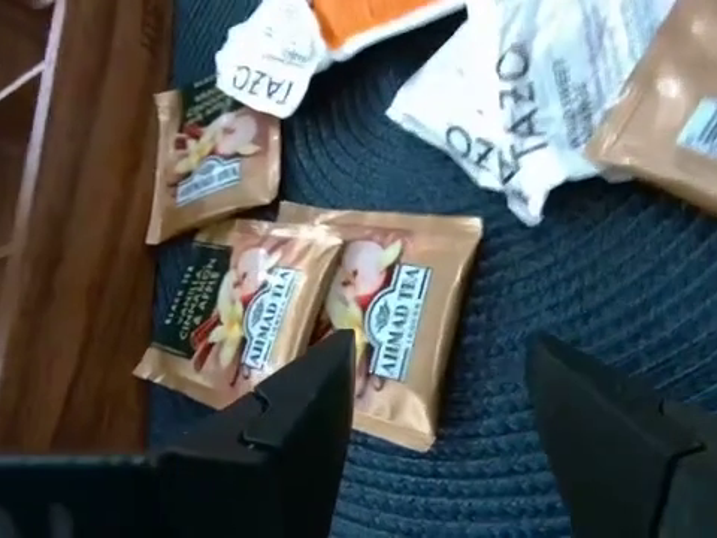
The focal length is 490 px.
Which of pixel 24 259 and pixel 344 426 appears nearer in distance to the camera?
pixel 344 426

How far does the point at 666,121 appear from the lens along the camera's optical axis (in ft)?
0.38

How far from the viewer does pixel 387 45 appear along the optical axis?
180mm

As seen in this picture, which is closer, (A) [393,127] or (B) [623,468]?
(B) [623,468]

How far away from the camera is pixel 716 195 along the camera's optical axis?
10.6 cm

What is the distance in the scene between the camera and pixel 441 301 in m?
0.14

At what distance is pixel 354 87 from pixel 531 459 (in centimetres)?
14.1

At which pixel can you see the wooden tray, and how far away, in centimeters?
[67, 224], 18.2 centimeters

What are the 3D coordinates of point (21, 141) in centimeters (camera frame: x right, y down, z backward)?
(-15.2, -5.8, -23.4)

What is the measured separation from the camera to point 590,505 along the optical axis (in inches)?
2.94

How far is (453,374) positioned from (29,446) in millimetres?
130

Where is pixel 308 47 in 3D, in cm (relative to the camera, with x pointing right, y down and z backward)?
(-1.8, -8.3, -18.3)

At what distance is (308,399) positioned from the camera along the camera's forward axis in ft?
0.24

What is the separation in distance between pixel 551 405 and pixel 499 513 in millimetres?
46

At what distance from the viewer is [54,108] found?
0.19m

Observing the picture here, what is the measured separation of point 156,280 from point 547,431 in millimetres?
167

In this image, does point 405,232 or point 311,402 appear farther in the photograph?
point 405,232

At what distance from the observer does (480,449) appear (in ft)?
0.41

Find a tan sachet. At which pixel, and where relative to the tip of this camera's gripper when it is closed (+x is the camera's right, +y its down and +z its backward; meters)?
(392, 323), offset (-0.011, -0.004, -0.033)
